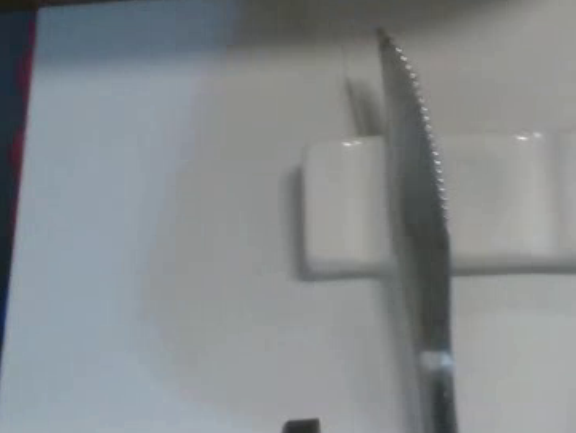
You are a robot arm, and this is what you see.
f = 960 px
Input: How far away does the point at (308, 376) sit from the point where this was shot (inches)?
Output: 12.9 in
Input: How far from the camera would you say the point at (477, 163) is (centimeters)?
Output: 31.8 cm
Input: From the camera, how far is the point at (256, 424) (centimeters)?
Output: 32.6 cm
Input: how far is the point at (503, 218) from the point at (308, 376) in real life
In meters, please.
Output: 0.085 m
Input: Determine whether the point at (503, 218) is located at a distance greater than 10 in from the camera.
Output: yes
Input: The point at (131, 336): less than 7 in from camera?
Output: no
